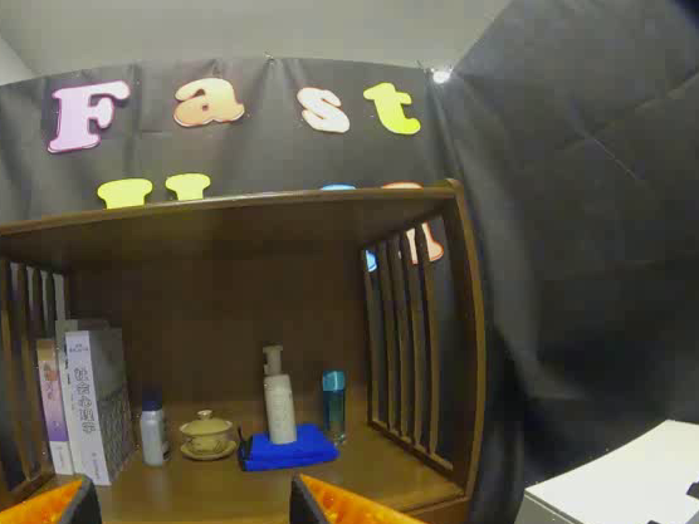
Quick one: the cabinet at 216,505 or the blue cloth at 289,449, which is farther out from the camera? Use a full sentence.

From the camera's viewpoint, the farther of the blue cloth at 289,449 and the cabinet at 216,505 is the blue cloth.

how far away is the surface at 400,130 from the camera in this shot
Use a full sentence.

Measured from the camera, the surface at 400,130 is 1474 mm away.

From where this photo was taken, how far away is the surface at 337,43? Use a full sentence.

In camera coordinates, the surface at 337,43 has a depth of 2411 mm.

From the camera's viewpoint, is the surface at 405,436 closer in than the surface at 380,417? True or false?

True.

How much distance separates the camera from the surface at 275,27? Use a full sentence.

The surface at 275,27 appears at a camera distance of 2287 mm.

How far back from the lens is the surface at 316,307? Use a full sentence.

The range from the camera to the surface at 316,307 is 733 mm.

